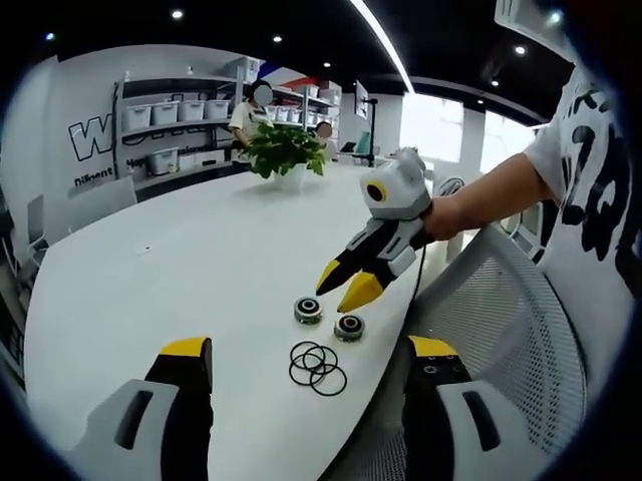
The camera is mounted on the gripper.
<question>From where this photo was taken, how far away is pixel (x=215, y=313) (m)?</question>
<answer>0.295</answer>
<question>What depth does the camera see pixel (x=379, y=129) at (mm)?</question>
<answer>4840</answer>
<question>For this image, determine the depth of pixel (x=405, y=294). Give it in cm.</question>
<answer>36.1</answer>
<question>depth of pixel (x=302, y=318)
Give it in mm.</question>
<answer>292</answer>
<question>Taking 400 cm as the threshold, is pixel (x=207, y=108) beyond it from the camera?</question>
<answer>no</answer>
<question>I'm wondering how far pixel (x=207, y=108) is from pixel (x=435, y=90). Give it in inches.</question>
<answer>200.9</answer>
